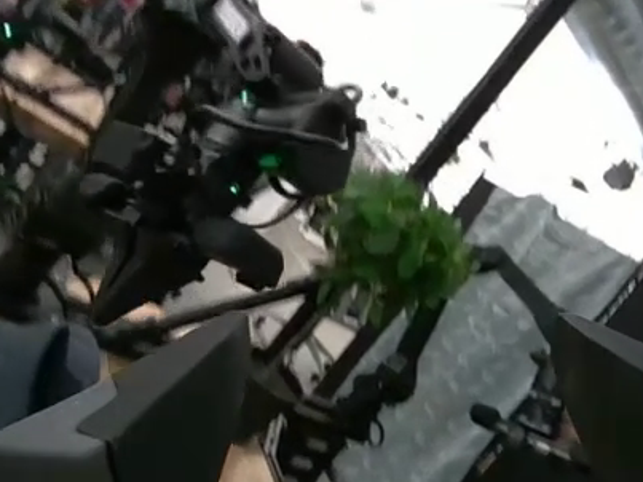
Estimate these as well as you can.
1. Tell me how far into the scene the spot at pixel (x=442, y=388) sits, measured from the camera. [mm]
2526 millimeters
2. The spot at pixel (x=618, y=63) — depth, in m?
2.90 meters
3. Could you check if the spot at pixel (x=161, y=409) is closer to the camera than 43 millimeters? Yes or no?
No
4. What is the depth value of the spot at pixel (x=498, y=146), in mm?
4610 millimeters
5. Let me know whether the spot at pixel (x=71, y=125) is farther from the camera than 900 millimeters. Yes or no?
Yes
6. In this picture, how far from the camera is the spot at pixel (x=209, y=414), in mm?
85 millimeters
